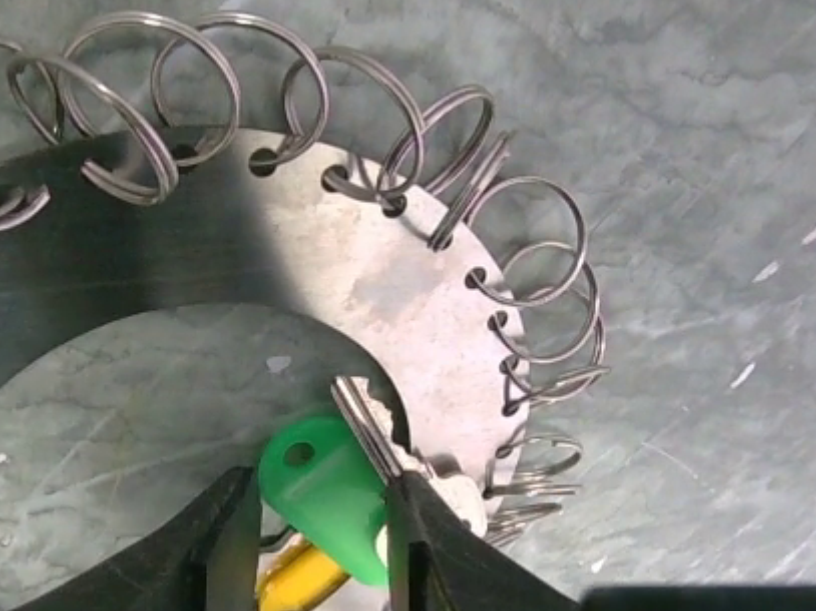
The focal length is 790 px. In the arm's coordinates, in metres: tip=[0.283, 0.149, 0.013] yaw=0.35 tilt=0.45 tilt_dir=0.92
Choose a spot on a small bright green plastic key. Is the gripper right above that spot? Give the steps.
Small bright green plastic key: at (321, 483)
Where the gripper would land: (335, 476)
Gap right in the image ~ -0.005 m
Gap up in the image ~ 0.003 m
Image right, in the arm's axes = (cos(yaw), sin(yaw)) = (cos(0.35), sin(0.35)) = (0.939, 0.343)
Image up, in the arm's axes = (-sin(yaw), cos(yaw)) = (-0.343, 0.939)
Move = gap right * image right + gap up * image up = -0.005 * (0.939, 0.343) + 0.003 * (-0.343, 0.939) = (-0.006, 0.001) m
New position = tip + move = (0.283, 0.149) + (-0.006, 0.001) = (0.277, 0.150) m
Distance to move = sqrt((-0.006)**2 + 0.001**2) = 0.006 m
Lined up (within 0.02 m)? 0.006 < 0.02, so yes
